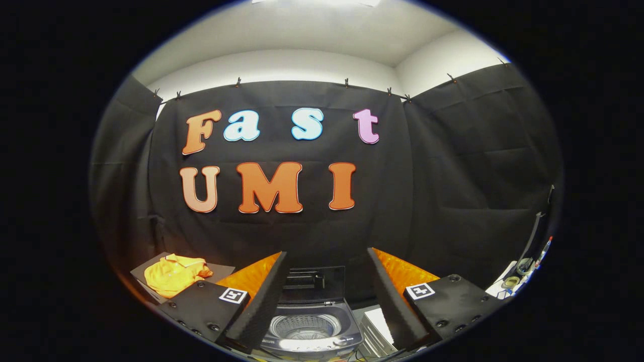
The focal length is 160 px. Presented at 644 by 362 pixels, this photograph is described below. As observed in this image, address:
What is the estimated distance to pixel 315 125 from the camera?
0.960m

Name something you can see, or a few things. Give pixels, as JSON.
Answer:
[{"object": "crumpled yellow-orange garment", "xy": [173, 276]}, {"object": "dark board", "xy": [140, 271]}, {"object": "small top-loading washing machine", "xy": [311, 329]}]

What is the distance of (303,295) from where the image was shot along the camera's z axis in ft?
1.640

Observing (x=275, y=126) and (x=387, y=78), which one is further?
(x=387, y=78)

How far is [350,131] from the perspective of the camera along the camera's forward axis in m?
1.002

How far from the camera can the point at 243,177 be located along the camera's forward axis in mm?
867

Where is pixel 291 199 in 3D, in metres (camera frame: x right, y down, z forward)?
(-0.201, 0.079, 0.925)

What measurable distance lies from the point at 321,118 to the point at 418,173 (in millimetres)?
807

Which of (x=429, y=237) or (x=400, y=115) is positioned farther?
(x=400, y=115)

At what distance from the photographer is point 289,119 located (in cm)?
92.9

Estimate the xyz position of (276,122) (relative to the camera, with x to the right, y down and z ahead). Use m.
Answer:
(-0.307, -0.463, 0.912)

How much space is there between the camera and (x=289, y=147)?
0.928 m

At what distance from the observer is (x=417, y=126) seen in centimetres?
105.1

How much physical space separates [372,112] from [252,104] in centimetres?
83.6

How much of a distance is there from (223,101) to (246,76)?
13.75 inches

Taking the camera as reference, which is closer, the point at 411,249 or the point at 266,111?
the point at 266,111

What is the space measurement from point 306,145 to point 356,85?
791mm

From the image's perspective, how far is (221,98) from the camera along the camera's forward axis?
0.820 metres
